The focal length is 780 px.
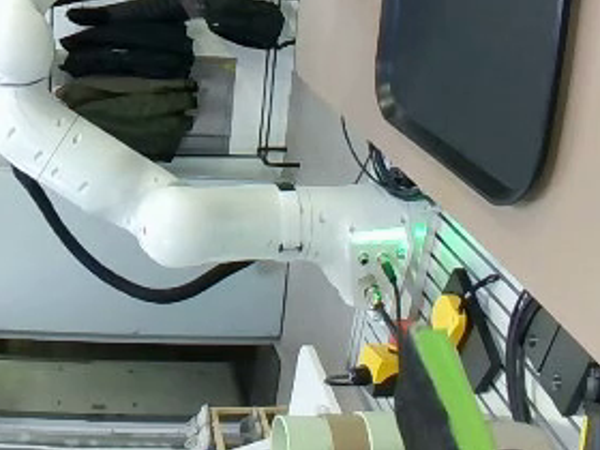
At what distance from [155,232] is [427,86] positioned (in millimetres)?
426

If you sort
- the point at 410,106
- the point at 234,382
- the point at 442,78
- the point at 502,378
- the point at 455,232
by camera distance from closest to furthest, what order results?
the point at 442,78
the point at 410,106
the point at 502,378
the point at 455,232
the point at 234,382

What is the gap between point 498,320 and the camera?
87.6 centimetres

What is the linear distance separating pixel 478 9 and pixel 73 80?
12.136ft

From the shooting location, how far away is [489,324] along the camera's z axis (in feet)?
2.929

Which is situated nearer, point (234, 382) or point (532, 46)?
point (532, 46)

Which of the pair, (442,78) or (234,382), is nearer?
(442,78)

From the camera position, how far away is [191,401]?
542.0 cm

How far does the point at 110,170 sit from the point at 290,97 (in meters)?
3.610

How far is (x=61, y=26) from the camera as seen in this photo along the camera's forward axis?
3.986m

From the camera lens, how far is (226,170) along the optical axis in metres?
4.431

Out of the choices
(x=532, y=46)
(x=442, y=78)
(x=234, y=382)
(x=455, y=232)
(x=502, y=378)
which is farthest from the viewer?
(x=234, y=382)

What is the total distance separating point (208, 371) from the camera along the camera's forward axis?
5.651 m

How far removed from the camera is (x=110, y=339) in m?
4.535

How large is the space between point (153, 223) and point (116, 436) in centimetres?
388.2

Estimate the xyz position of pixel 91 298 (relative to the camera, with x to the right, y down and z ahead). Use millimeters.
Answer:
(-1208, 445, 4418)

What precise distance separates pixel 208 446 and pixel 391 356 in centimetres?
265.1

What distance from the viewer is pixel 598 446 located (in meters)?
0.612

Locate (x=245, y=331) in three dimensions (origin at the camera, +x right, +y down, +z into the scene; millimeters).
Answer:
(-322, 649, 4710)

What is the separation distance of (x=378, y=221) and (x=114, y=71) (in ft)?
10.716

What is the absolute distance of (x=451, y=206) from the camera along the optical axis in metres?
0.683

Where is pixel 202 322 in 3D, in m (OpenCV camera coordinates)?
(-0.574, 0.590, 4.626)

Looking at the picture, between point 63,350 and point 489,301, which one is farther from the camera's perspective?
point 63,350
